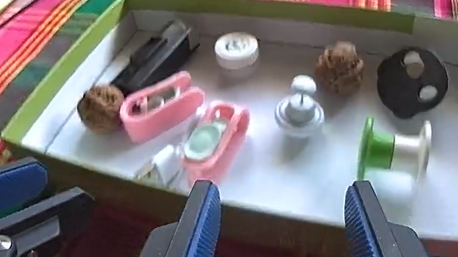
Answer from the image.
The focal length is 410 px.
Starting from the middle of the photo, should the arm slide left or right to touch the walnut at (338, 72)?
right
Which vertical rule-of-thirds line is the walnut farther from: right or left?
left
